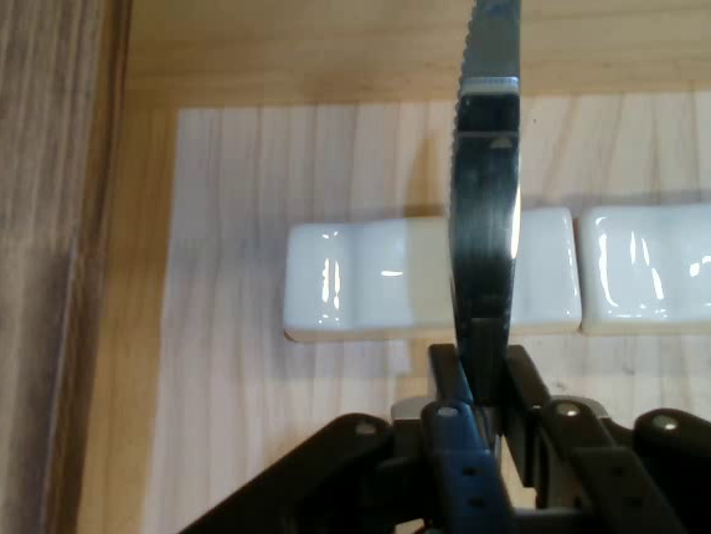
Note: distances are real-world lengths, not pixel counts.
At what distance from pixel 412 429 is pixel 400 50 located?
172 mm

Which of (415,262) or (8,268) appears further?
(415,262)

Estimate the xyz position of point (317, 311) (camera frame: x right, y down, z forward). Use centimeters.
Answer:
(-1.5, 1.7, 28.7)

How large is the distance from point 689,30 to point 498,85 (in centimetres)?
13.7

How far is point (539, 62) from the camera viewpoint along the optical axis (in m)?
0.28

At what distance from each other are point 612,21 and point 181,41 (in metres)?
0.15

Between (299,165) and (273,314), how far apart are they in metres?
0.07

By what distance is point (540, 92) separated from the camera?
0.31 meters

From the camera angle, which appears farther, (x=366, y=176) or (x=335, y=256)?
(x=366, y=176)

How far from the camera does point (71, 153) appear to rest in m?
0.21

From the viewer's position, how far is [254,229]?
0.33 metres

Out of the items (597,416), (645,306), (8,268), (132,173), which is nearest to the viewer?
(597,416)

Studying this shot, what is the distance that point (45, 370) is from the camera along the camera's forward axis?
19.8 centimetres

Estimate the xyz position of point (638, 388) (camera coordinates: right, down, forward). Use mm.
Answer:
(106, 45, 286)

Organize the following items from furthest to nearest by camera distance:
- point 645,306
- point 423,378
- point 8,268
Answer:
1. point 423,378
2. point 645,306
3. point 8,268

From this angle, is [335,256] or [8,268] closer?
[8,268]

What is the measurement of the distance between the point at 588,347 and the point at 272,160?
15.3cm

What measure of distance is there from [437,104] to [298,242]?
0.09 metres

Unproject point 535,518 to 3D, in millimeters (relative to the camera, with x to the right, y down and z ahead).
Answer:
(25, 36, 108)

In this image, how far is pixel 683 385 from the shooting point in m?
0.28

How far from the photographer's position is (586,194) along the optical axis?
0.30 meters

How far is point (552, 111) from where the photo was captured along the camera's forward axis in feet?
1.02

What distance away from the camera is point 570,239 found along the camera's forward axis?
28.0 centimetres
